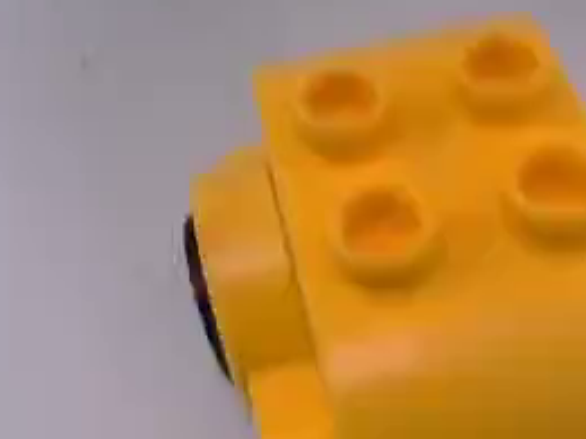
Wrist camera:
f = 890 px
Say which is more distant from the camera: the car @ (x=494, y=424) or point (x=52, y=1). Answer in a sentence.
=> Comparing point (x=52, y=1) and the car @ (x=494, y=424), the more distant object is point (x=52, y=1).
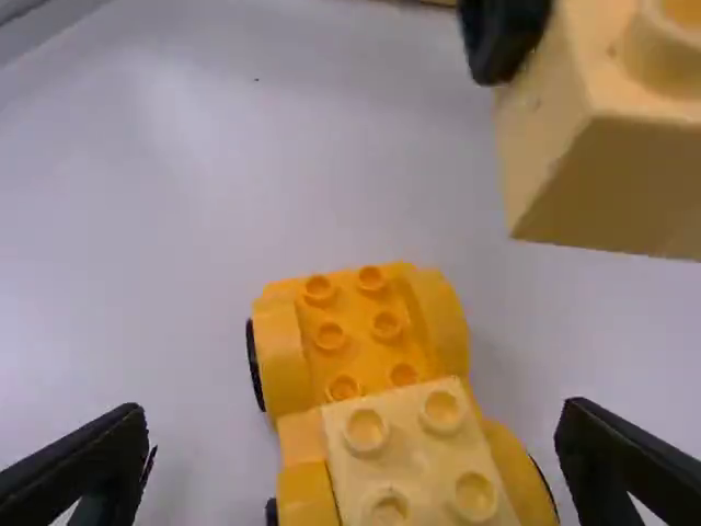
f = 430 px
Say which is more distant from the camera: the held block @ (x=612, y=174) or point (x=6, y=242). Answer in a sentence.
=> Comparing point (x=6, y=242) and the held block @ (x=612, y=174), the more distant object is point (x=6, y=242).
